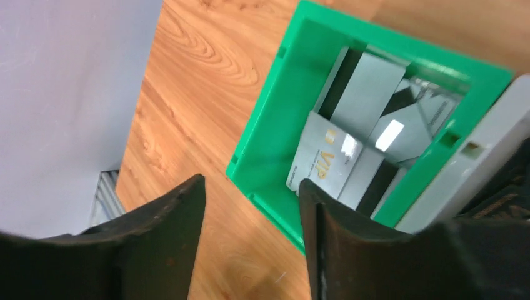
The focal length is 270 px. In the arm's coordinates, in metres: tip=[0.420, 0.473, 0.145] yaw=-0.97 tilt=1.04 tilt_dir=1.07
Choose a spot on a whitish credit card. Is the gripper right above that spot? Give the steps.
Whitish credit card: pixel (328, 150)
Where the gripper would land: (328, 169)
Error right in the image ≈ 0.001 m
Error up in the image ≈ 0.016 m
Image right, in the arm's axes = (cos(yaw), sin(yaw)) = (cos(-0.97), sin(-0.97)) = (0.565, -0.825)
Image up, in the arm's axes = (-sin(yaw), cos(yaw)) = (0.825, 0.565)
Move = error right × image right + error up × image up = 0.001 × (0.565, -0.825) + 0.016 × (0.825, 0.565) = (0.014, 0.008) m
Goal = tip + move = (0.420, 0.473) + (0.014, 0.008) = (0.434, 0.481) m
Distance to move = √(0.014² + 0.008²) = 0.016 m
Lined up (within 0.02 m)? 0.016 < 0.02, so yes
